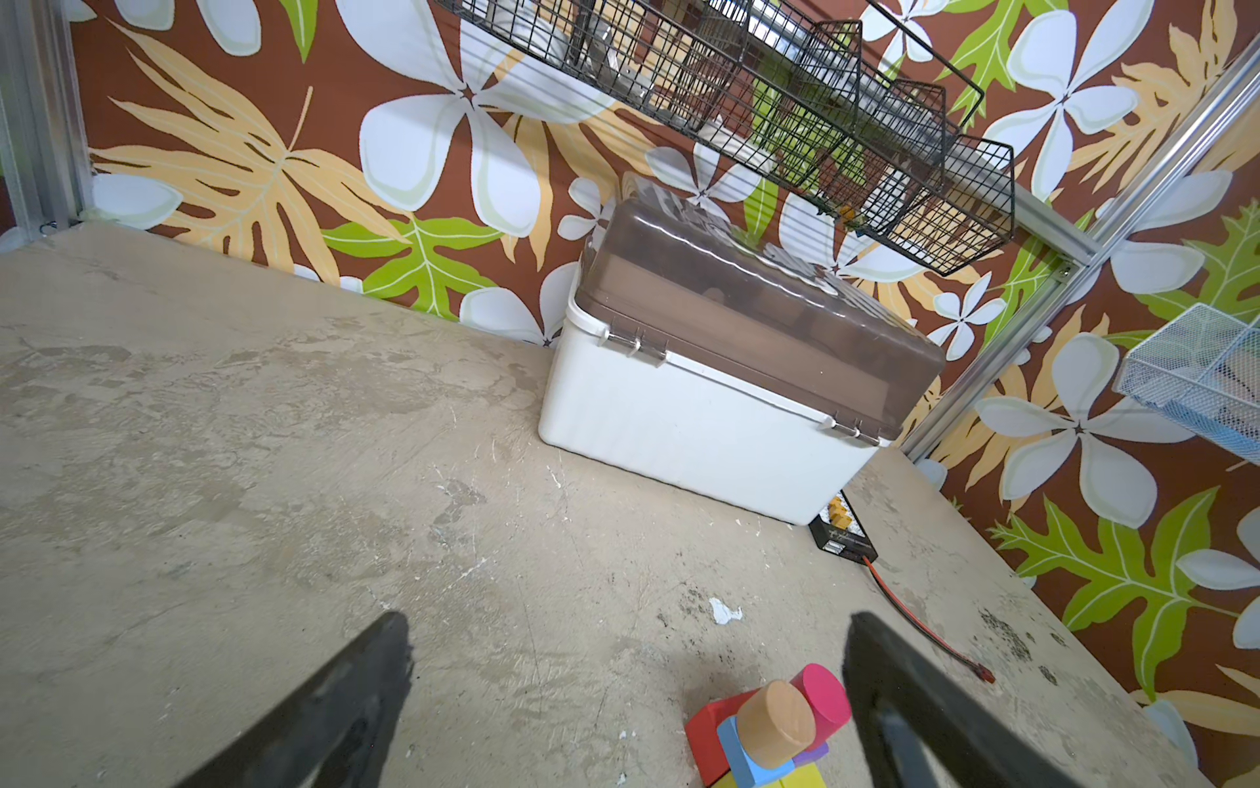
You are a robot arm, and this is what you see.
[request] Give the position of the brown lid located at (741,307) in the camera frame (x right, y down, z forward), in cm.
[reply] 9.2, -6.1, 35.2
